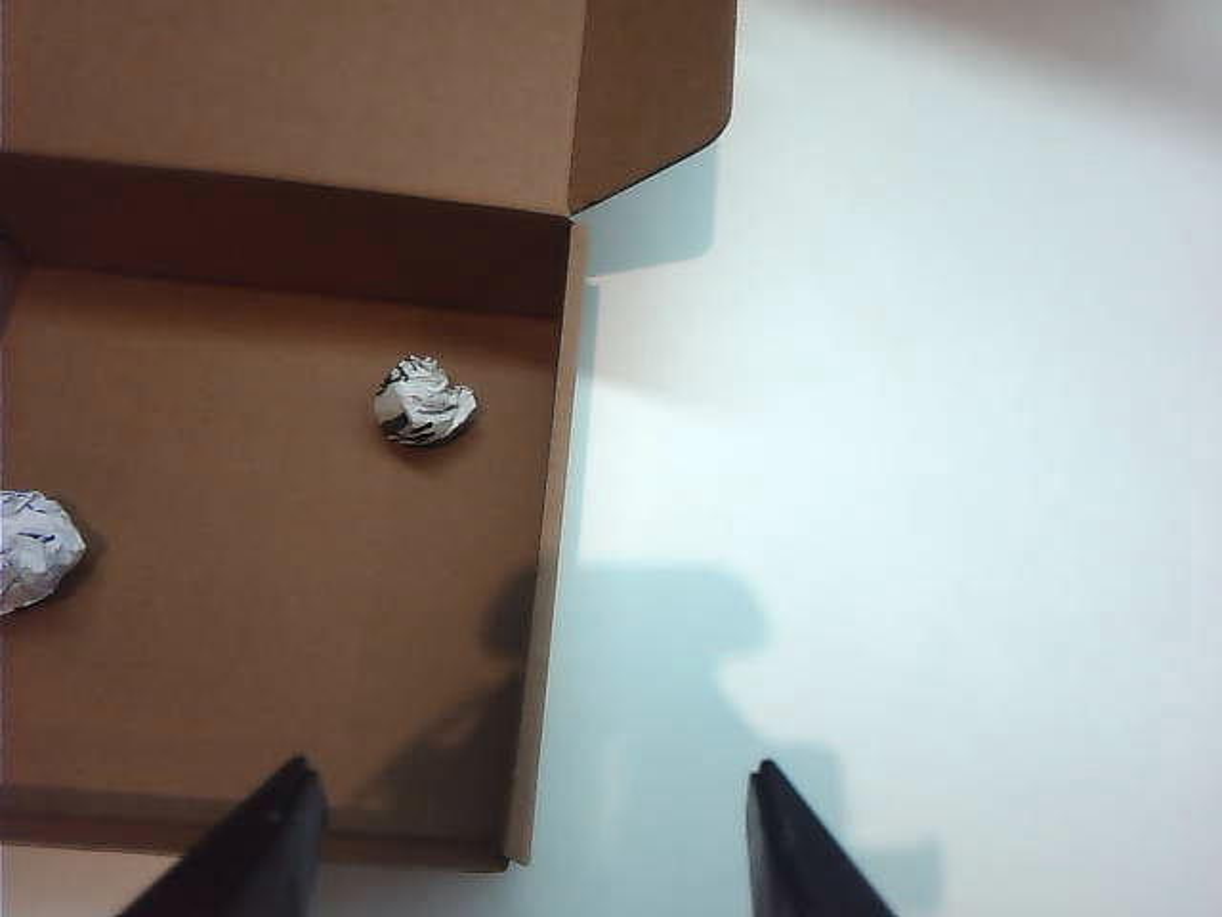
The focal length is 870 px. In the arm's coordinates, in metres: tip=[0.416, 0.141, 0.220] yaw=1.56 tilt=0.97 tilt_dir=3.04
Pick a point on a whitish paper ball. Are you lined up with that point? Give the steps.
Whitish paper ball: pixel (44, 545)
Where the gripper would land if it went straight down: (523, 816)
Gap right in the picture ≈ -0.147 m
Gap up in the picture ≈ 0.072 m
Picture right, in the arm's axes = (cos(yaw), sin(yaw)) = (cos(1.56), sin(1.56)) = (0.011, 1.000)
Picture up, in the arm's axes = (-sin(yaw), cos(yaw)) = (-1.000, 0.011)
Move = gap right * picture right + gap up * picture up = -0.147 * (0.011, 1.000) + 0.072 * (-1.000, 0.011) = (-0.074, -0.146) m
Target = tip + move = (0.416, 0.141) + (-0.074, -0.146) = (0.342, -0.005) m
Length of the move = sqrt((-0.074)^2 + (-0.146)^2) = 0.164 m
Lined up (within 0.02 m)? 0.164 >= 0.02, so no
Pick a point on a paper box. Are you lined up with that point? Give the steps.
Paper box: pixel (270, 199)
Where the gripper would land if it went straight down: (523, 816)
Gap right in the picture ≈ -0.091 m
Gap up in the picture ≈ 0.178 m
Picture right, in the arm's axes = (cos(yaw), sin(yaw)) = (cos(1.56), sin(1.56)) = (0.011, 1.000)
Picture up, in the arm's axes = (-sin(yaw), cos(yaw)) = (-1.000, 0.011)
Move = gap right * picture right + gap up * picture up = -0.091 * (0.011, 1.000) + 0.178 * (-1.000, 0.011) = (-0.179, -0.089) m
Target = tip + move = (0.416, 0.141) + (-0.179, -0.089) = (0.237, 0.052) m
Length of the move = sqrt((-0.179)^2 + (-0.089)^2) = 0.200 m
Lined up (within 0.02 m)? 0.200 >= 0.02, so no
